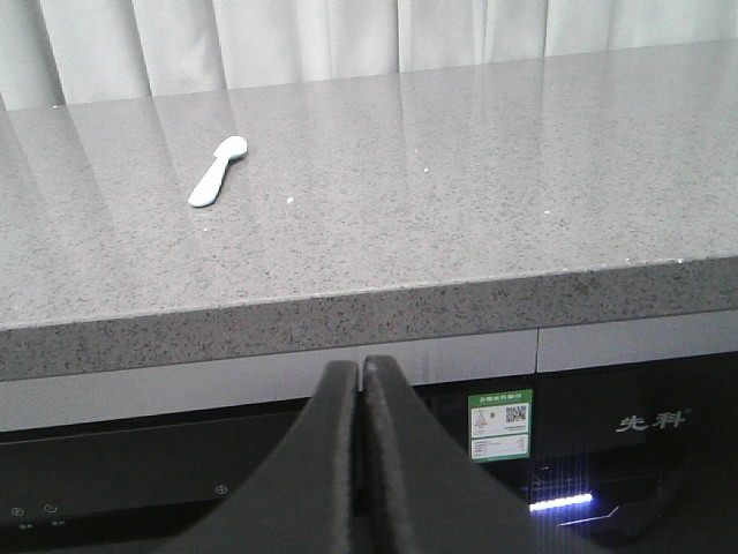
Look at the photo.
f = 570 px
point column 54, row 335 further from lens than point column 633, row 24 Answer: Nope
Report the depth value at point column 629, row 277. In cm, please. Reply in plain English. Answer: 34.2 cm.
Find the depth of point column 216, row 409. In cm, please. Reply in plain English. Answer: 39.3 cm or so.
